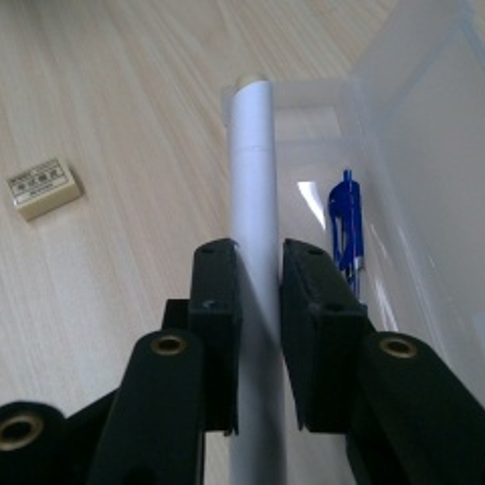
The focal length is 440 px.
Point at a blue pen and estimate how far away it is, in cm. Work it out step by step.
Location: (346, 229)
Opposite edges: (331, 233), (363, 231)
Span in the image = √((363 - 331)² + (233 - 231)²) = 32 px
Physical span ≈ 1.5 cm
Depth = focal length · physical span / span in the image = 440 · 1.5 / 32 = 20.6 cm
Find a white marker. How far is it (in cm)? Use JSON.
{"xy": [255, 190], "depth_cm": 10.6}
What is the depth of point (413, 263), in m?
0.21
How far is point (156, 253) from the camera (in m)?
0.22
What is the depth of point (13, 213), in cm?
23.2
